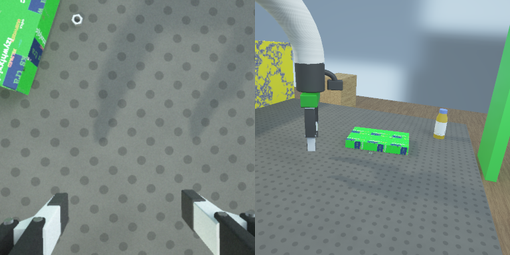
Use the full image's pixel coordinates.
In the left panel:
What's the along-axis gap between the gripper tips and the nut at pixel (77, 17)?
6 cm.

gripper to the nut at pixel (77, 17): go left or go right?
Left.

